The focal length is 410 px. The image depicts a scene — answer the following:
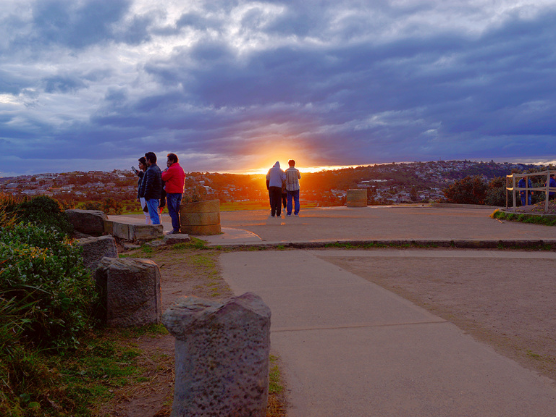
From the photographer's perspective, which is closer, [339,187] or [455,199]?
[455,199]

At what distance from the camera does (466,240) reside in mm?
8965

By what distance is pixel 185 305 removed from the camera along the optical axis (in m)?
2.49

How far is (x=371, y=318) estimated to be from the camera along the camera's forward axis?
4365mm

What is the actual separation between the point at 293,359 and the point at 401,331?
1203mm

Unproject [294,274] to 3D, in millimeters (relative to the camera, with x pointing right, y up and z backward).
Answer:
(264, -1041, -6488)

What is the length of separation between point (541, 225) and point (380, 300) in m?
9.96

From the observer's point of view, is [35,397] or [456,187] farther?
[456,187]

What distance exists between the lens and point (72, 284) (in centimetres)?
365

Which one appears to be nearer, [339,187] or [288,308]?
[288,308]

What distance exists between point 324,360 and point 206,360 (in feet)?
4.56

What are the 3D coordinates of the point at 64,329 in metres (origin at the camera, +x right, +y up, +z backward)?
(-1.70, -0.97, -3.46)

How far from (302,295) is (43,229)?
2956 mm

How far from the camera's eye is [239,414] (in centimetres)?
230

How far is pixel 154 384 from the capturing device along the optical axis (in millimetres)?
3101

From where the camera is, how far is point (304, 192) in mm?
41262

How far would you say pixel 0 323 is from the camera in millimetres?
2759

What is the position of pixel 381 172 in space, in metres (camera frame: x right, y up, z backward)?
(16.87, 5.83, -66.28)

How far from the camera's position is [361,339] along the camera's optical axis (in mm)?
3775

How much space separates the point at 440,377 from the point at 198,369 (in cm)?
181

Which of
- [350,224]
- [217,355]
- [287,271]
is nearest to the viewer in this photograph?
[217,355]

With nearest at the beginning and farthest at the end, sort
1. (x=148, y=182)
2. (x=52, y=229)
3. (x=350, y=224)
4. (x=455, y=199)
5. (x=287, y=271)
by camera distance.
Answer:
(x=52, y=229)
(x=287, y=271)
(x=148, y=182)
(x=350, y=224)
(x=455, y=199)

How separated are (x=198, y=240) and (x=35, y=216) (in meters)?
3.22
